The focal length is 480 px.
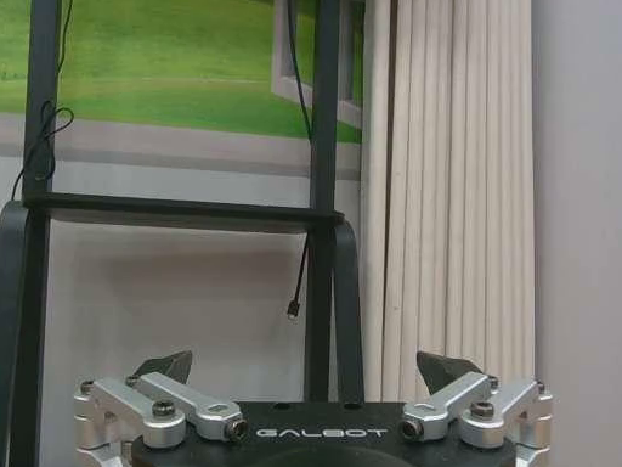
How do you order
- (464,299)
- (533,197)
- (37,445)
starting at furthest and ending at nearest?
(533,197), (464,299), (37,445)

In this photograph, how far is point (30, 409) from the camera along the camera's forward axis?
759mm

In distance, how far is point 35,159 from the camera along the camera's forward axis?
774 mm

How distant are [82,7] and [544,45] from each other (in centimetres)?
98.4

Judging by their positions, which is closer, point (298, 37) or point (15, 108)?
point (15, 108)

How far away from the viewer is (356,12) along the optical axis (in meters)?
1.112

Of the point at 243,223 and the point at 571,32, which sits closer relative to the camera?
the point at 243,223

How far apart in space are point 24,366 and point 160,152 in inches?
18.92

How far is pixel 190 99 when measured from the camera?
3.280ft

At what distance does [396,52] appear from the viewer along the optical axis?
3.252 ft

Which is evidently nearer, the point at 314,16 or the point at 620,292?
the point at 620,292

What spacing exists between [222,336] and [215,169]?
0.356 metres

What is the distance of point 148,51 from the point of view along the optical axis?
3.215 ft

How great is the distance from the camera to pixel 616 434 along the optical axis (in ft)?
2.848

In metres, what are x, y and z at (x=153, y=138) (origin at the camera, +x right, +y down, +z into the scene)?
(-0.328, -0.198, 0.975)

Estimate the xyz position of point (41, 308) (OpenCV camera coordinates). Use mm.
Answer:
(-464, 129, 782)

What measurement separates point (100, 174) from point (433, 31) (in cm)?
74.4

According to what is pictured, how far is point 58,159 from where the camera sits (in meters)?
0.923

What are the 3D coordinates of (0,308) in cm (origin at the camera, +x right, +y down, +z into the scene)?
(-43.7, 10.5, 63.3)

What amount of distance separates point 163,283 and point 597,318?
33.49 inches

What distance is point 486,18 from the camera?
103.8 centimetres

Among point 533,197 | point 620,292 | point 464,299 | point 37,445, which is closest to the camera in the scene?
point 37,445

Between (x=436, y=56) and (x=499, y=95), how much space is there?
0.529ft
